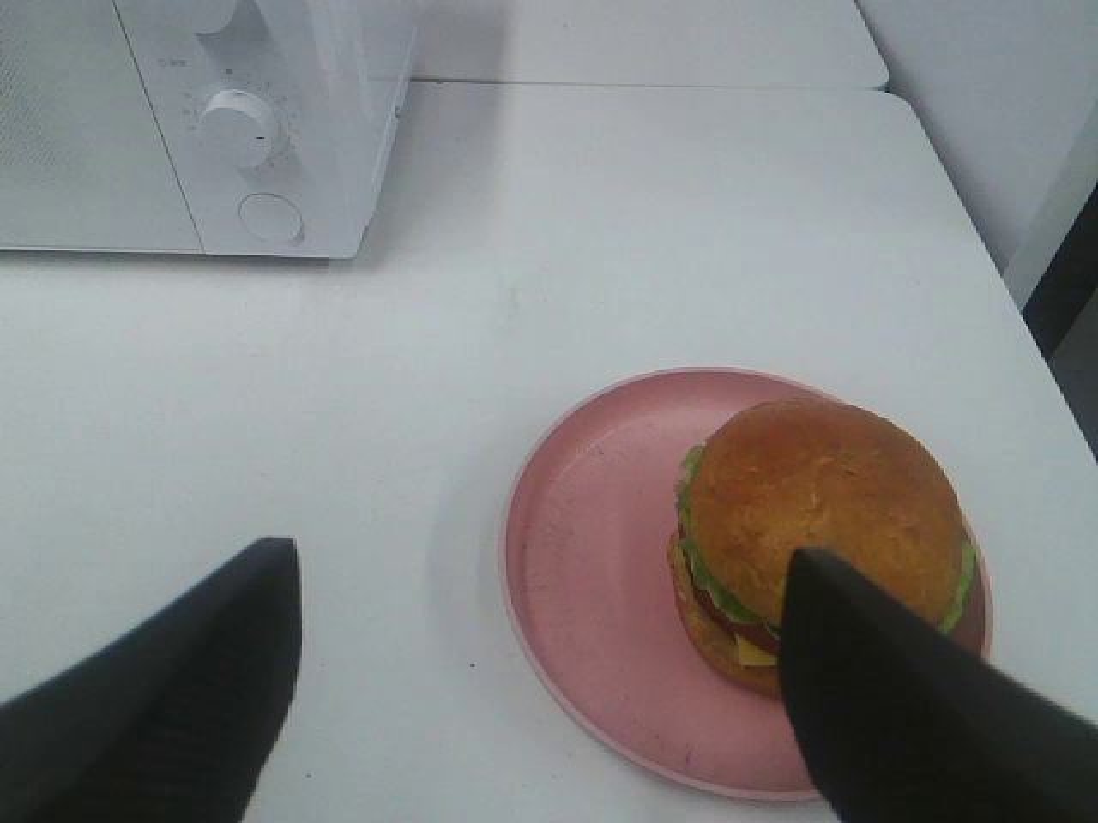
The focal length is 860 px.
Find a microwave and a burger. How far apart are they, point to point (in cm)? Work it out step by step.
Microwave: at (208, 120), depth ≈ 43.7 cm
Burger: at (824, 530), depth ≈ 28.1 cm
Difference in the image plane ≈ 31.8 cm
Depth difference = 43.7 − 28.1 = 15.6 cm
Straight-line distance = √(difference in the image plane² + depth difference²) = √(31.8² + 15.6²) = 35.4 cm
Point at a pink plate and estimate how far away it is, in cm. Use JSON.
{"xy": [585, 566], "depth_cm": 38.9}
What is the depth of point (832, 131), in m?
0.650
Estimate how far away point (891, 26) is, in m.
0.743
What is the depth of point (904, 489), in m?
0.288
